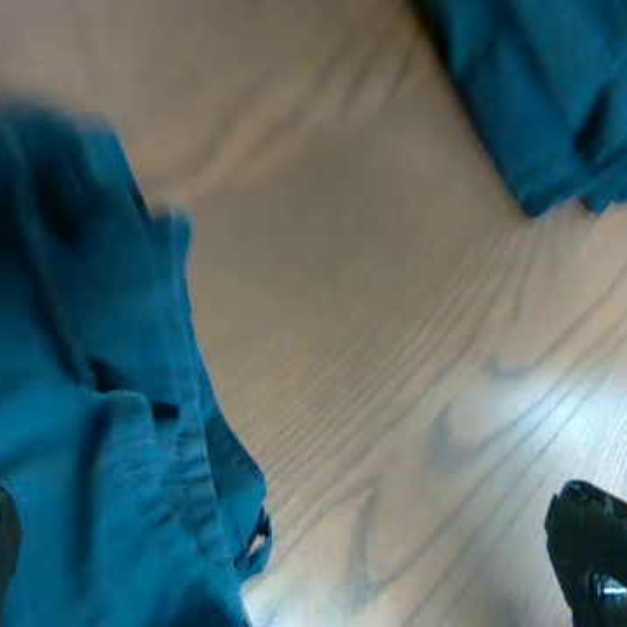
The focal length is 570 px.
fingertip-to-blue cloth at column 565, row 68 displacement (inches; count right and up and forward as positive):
[8.0, 2.1, 14.8]
